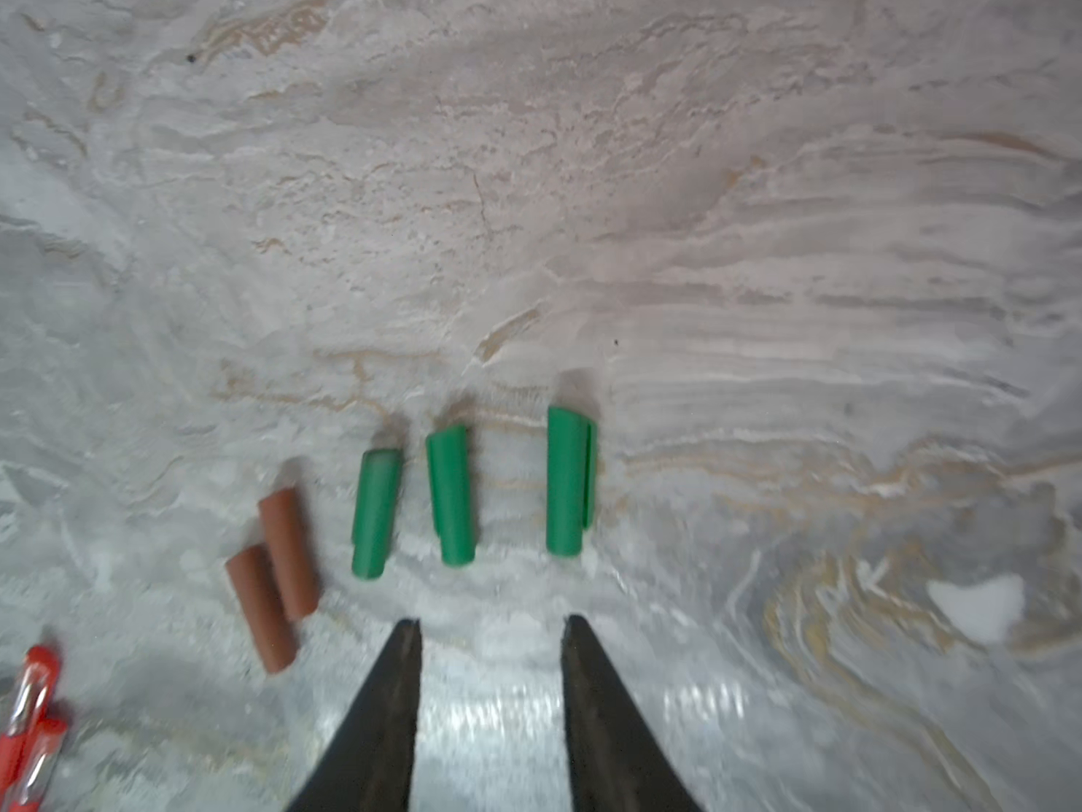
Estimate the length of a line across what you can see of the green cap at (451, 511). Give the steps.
Actual span ≈ 4.1 cm
Endpoints: (445, 429), (455, 565)
Span in pixels = √((455 − 445)² + (565 − 429)²) = 136 px
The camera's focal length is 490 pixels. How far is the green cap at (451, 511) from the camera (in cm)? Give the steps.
Distance = focal length × actual span / span in pixels = 490 × 4.1 / 136 = 14.8 cm
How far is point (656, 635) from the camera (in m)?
0.151
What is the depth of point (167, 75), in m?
0.179
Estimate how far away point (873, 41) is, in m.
0.128
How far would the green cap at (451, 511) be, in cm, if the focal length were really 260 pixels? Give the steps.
Distance = focal length × actual span / span in pixels = 260 × 4.1 / 136 = 7.8 cm
